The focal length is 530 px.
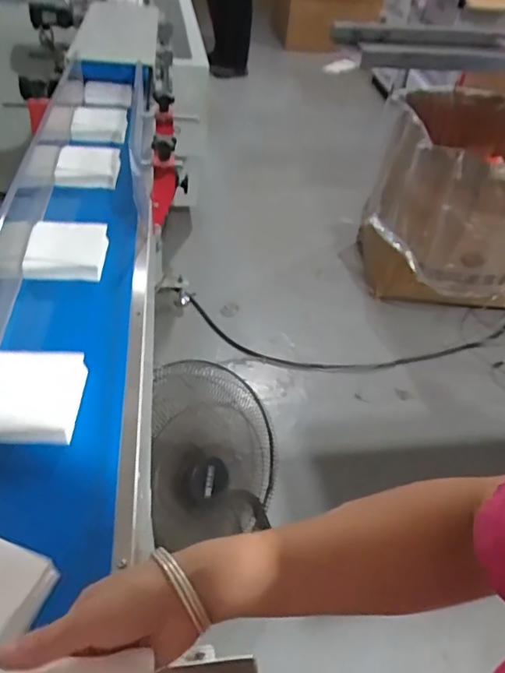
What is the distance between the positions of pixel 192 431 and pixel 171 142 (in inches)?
28.06

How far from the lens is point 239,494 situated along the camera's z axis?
137.7 centimetres

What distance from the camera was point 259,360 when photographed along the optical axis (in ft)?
5.915

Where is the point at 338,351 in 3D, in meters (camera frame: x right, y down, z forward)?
(0.338, 0.060, 2.089)

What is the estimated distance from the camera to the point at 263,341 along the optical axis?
2.022m

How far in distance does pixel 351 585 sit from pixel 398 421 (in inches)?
55.23

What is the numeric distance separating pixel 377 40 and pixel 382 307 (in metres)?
0.979

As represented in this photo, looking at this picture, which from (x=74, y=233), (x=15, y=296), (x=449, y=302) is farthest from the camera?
(x=449, y=302)

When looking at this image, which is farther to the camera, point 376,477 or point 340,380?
point 340,380

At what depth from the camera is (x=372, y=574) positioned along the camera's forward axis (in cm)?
36.2

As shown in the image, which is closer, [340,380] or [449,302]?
[340,380]

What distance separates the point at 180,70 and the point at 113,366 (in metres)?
1.513

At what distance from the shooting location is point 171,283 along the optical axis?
198.0cm

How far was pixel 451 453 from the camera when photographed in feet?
5.248

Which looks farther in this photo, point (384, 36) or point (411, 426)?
point (411, 426)

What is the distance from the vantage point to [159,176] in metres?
0.921

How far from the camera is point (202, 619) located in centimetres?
34.6

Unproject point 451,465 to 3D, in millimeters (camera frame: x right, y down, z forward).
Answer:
(592, 384, 1582)

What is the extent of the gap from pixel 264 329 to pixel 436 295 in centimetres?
67.6

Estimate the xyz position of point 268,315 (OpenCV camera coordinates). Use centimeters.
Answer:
(6.2, -8.0, 206.5)

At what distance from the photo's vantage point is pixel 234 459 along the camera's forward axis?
139.2 cm

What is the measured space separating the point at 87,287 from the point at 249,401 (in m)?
0.605

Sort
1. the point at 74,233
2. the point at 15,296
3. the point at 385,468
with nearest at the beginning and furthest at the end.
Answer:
the point at 15,296, the point at 74,233, the point at 385,468
